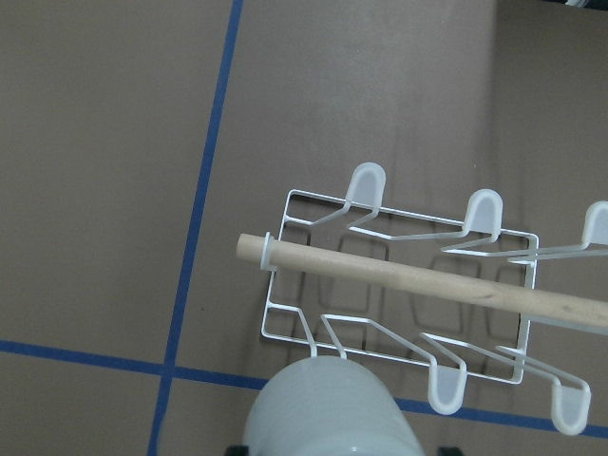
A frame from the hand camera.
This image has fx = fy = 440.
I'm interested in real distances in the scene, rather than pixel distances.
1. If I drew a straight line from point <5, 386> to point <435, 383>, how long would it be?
36.6 cm
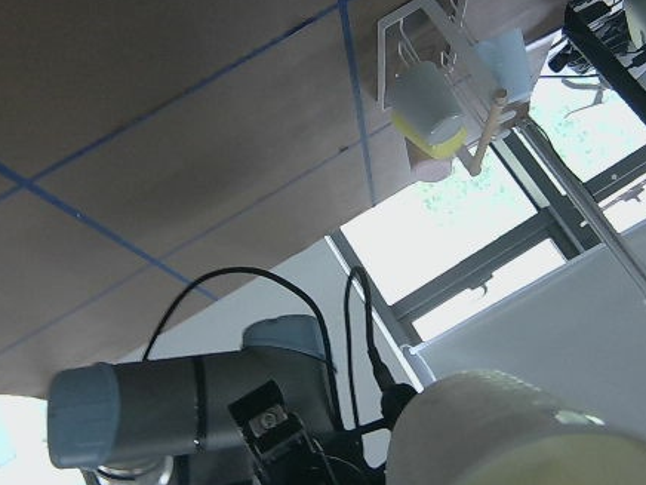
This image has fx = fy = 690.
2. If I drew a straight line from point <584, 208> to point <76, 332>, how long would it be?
103.4 cm
